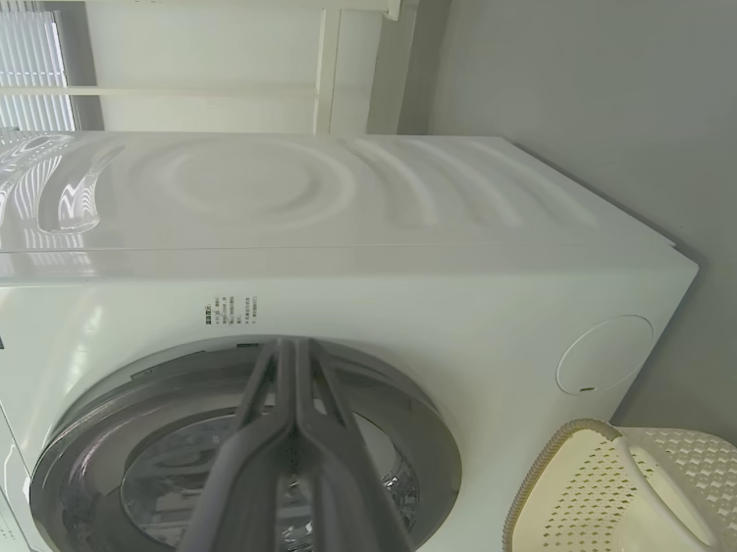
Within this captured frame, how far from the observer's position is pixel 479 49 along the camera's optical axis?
41.06 inches

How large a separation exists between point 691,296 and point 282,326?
0.435m

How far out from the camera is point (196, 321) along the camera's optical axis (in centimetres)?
41.3

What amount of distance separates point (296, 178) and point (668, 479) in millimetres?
490

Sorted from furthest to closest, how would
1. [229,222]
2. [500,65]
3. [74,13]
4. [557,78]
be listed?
[74,13] > [500,65] > [557,78] > [229,222]

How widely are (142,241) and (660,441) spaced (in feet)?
1.675

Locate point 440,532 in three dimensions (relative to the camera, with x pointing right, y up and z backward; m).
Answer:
(0.104, -0.376, -0.705)

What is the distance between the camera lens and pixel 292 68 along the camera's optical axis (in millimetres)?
1353

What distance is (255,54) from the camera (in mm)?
1309

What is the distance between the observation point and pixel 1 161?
561 millimetres

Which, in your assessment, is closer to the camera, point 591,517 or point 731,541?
point 731,541

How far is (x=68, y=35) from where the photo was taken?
116.3 cm

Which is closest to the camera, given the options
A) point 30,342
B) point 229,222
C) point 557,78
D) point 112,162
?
point 30,342

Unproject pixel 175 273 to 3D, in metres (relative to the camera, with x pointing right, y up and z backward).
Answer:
(-0.166, 0.004, -0.395)

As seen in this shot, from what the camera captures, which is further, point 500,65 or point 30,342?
point 500,65

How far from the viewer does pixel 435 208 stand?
1.912ft

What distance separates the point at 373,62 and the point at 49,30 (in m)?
0.850

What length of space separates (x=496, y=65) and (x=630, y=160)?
420mm

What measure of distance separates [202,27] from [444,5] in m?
0.601

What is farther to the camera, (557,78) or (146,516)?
(557,78)

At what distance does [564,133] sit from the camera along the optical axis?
781mm

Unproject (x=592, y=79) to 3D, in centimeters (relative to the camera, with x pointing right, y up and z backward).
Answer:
(29.5, 26.3, -72.6)

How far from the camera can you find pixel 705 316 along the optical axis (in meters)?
0.551
